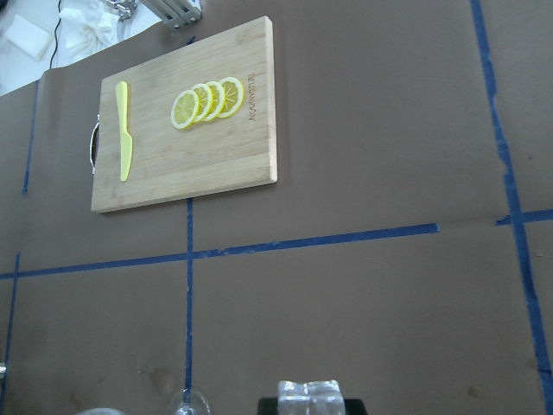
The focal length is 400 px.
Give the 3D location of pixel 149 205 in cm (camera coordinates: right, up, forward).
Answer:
(-19.5, 0.1, 61.0)

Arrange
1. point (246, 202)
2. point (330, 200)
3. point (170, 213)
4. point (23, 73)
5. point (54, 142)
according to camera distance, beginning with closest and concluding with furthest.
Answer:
1. point (330, 200)
2. point (246, 202)
3. point (170, 213)
4. point (54, 142)
5. point (23, 73)

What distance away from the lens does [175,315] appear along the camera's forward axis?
0.545 meters

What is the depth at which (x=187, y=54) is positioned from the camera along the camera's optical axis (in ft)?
2.019

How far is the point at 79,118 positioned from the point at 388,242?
1.990 ft

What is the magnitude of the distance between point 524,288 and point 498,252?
0.124 feet

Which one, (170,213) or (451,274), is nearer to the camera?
(451,274)

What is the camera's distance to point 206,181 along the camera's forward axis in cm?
54.7

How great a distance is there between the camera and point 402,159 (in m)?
0.447

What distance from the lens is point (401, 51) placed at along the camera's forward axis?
1.554ft

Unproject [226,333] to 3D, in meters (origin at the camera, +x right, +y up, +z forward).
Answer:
(-0.064, -0.160, 0.504)

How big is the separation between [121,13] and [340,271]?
2.581 feet

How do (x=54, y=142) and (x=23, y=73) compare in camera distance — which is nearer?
(x=54, y=142)

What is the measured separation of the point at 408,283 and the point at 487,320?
3.12 inches

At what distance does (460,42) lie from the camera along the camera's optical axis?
44.3 centimetres

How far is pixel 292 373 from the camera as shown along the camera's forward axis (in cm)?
45.5

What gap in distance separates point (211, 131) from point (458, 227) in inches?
13.44

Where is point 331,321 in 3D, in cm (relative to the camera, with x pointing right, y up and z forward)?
(6.0, -12.9, 44.7)

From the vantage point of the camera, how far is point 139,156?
61.7cm

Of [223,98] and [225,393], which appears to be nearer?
[225,393]

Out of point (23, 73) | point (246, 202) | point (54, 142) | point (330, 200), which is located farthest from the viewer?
point (23, 73)

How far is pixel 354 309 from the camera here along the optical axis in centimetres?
43.8

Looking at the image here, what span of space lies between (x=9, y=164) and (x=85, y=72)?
0.254 metres
